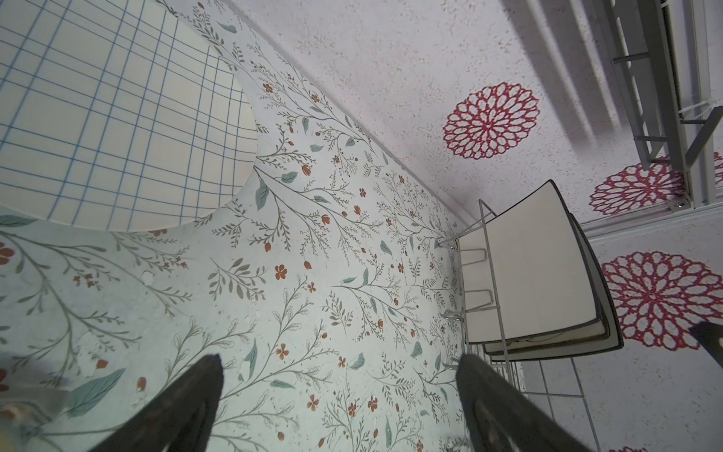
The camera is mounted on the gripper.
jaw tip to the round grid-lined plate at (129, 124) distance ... 0.286 metres
